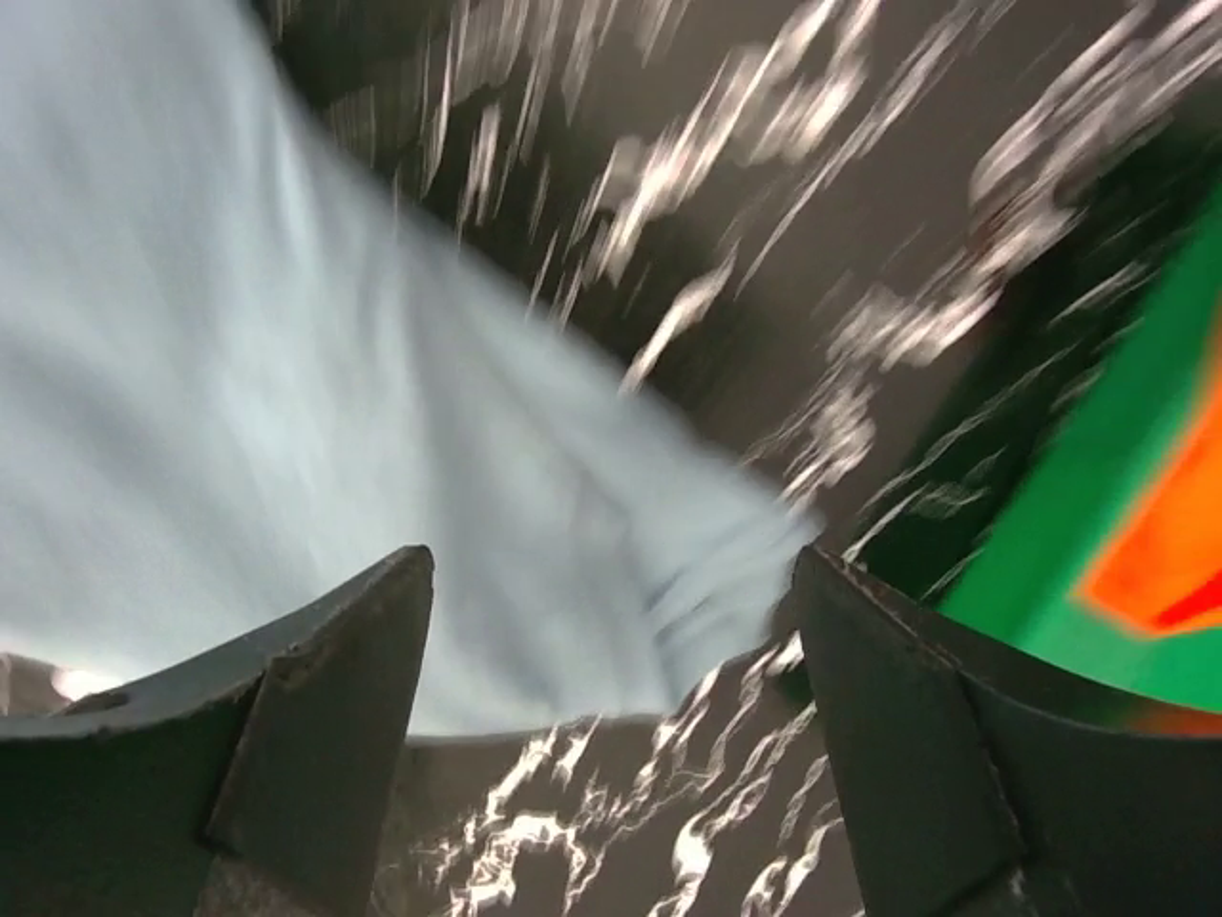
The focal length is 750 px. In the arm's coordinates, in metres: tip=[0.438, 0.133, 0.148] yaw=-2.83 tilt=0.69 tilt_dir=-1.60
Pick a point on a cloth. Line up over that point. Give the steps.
Cloth: pixel (270, 386)
Spot straight below the gripper: (514, 436)
Offset right in the image ≈ -0.083 m
Offset up in the image ≈ 0.024 m
Image right, in the arm's axes = (cos(yaw), sin(yaw)) = (cos(-2.83), sin(-2.83)) = (-0.952, -0.307)
Image up, in the arm's axes = (-sin(yaw), cos(yaw)) = (0.307, -0.952)
Move = offset right × image right + offset up × image up = -0.083 × (-0.952, -0.307) + 0.024 × (0.307, -0.952) = (0.086, 0.003) m
Target = tip + move = (0.438, 0.133) + (0.086, 0.003) = (0.524, 0.136) m
Distance to move = √(0.086² + 0.003²) = 0.086 m
Already lined up (within 0.02 m)? 0.086 ≥ 0.02, so no
